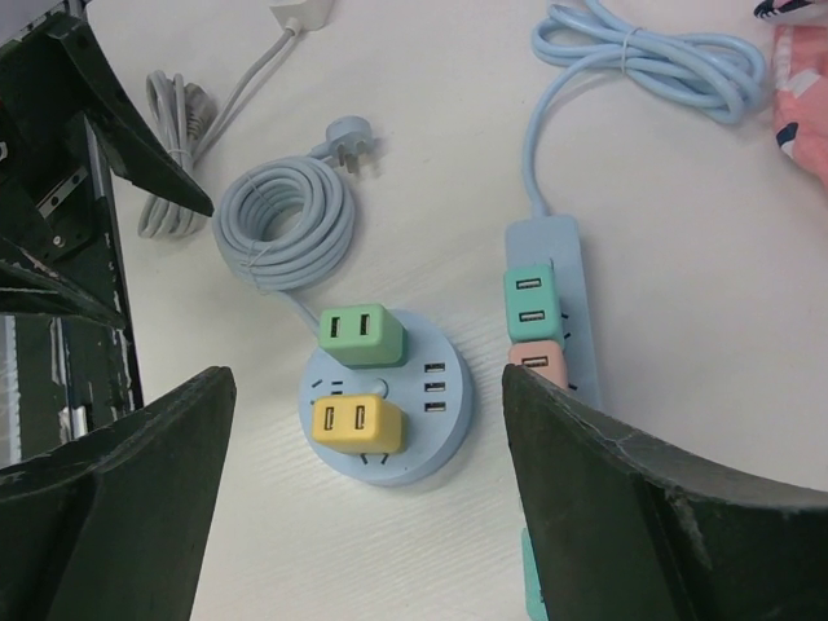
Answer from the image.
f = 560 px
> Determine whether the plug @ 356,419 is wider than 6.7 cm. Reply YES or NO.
NO
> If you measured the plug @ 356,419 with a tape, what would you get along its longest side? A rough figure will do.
around 5 cm
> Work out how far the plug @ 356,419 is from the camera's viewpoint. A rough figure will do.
around 29 cm
